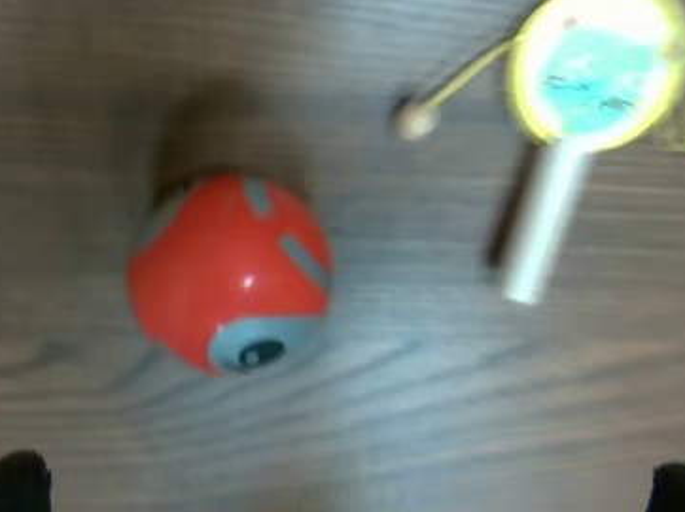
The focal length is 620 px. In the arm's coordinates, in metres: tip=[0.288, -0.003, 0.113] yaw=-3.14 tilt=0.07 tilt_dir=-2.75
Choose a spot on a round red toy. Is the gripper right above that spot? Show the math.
Round red toy: pixel (229, 271)
Going straight down, the gripper lands at: (330, 263)
Offset right in the picture ≈ -0.025 m
Offset up in the picture ≈ 0.005 m
Picture right, in the arm's axes = (cos(yaw), sin(yaw)) = (cos(-3.14), sin(-3.14)) = (-1.000, -0.002)
Picture up, in the arm's axes = (-sin(yaw), cos(yaw)) = (0.002, -1.000)
Move = offset right × picture right + offset up × picture up = -0.025 × (-1.000, -0.002) + 0.005 × (0.002, -1.000) = (0.025, -0.005) m
New position = tip + move = (0.288, -0.003) + (0.025, -0.005) = (0.313, -0.008) m
Distance to move = √(0.025² + (-0.005)²) = 0.025 m
Lined up (within 0.02 m)? 0.025 ≥ 0.02, so no
